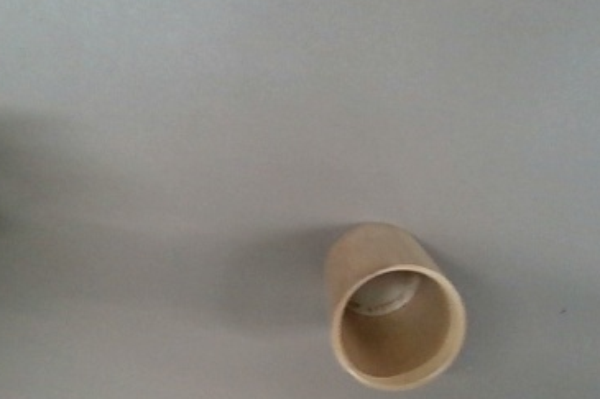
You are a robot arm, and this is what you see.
The breadth of the tan cup at (396, 312) is about 7.5 cm.
